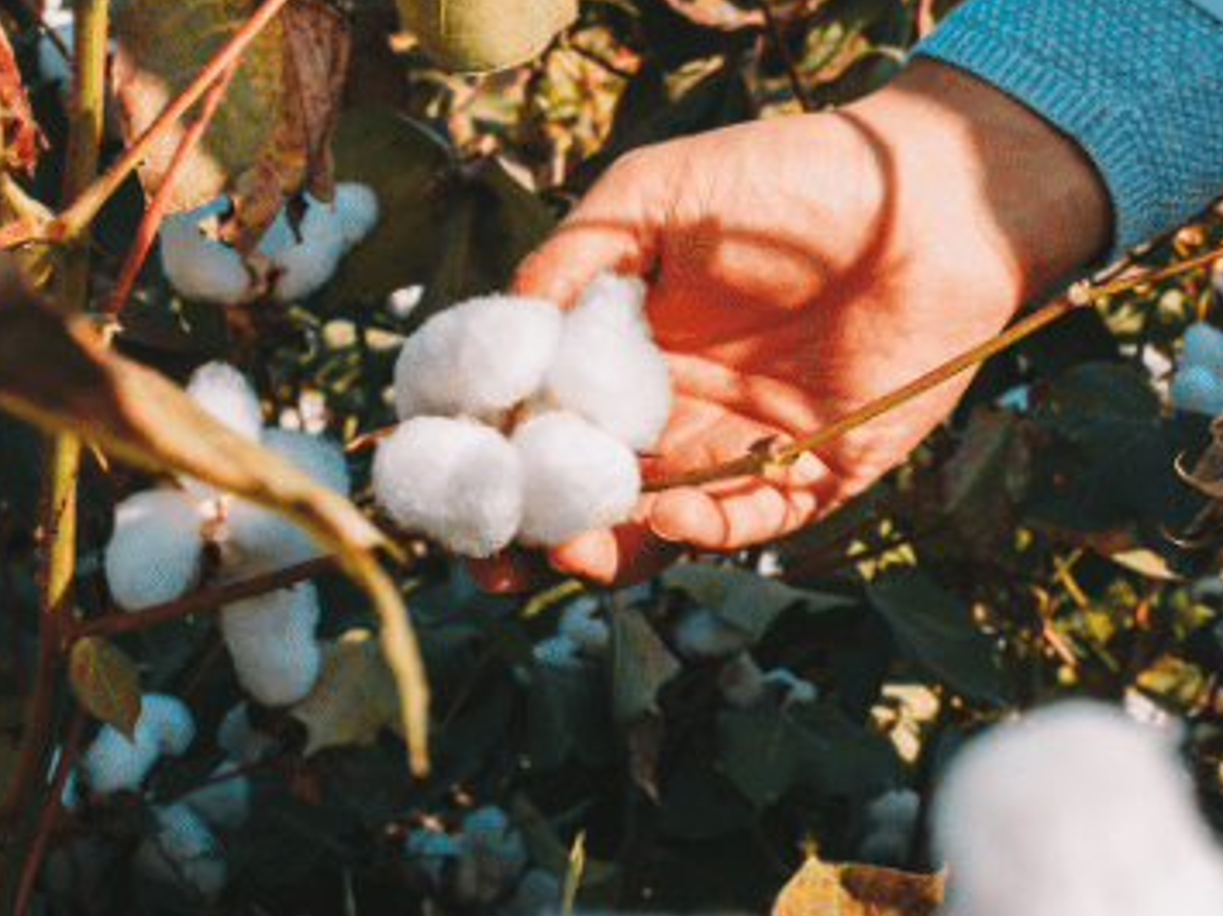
**In this picture, how far from the camera is the red-brown stem at pixel column 222, row 60?
[A] 80 cm
[B] 40 cm**
B

**I want to know how far the cluster of cotton bolls at pixel column 232, row 545 is from the camera.
[A] 48 cm
[B] 95 cm**
A

**Checking: how far is pixel column 966, row 77 from my camera right now?
[A] 64 cm
[B] 44 cm**
A

**What depth does the camera see pixel column 1145, row 101 at?
[A] 115 cm
[B] 63 cm**
B

**how far is the cluster of cotton bolls at pixel column 232, row 545 from the red-brown stem at pixel column 222, row 60 in real life
[A] 6 cm
[B] 53 cm
[C] 13 cm
[D] 26 cm**
C

**distance pixel column 966, row 77 and pixel column 1145, row 101
[A] 3 cm
[B] 6 cm**
B

**what depth is pixel column 883, row 263 at
[A] 115 cm
[B] 61 cm**
B

**Is pixel column 949, row 115 less than 40 cm from the camera?
[A] Yes
[B] No**
B

